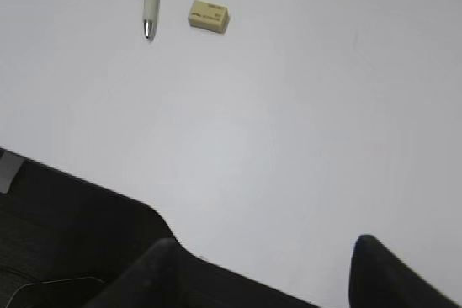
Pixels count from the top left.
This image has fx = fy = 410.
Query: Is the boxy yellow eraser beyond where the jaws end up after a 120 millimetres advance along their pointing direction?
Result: yes
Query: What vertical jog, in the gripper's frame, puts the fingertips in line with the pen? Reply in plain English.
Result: That's 56 millimetres up, gripper frame.
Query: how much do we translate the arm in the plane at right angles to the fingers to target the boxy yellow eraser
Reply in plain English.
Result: 48 millimetres to the left and 55 millimetres up.
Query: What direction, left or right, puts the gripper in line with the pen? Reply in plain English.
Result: From what I can see, left.
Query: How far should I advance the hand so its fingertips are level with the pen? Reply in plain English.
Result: That'd be 311 millimetres.
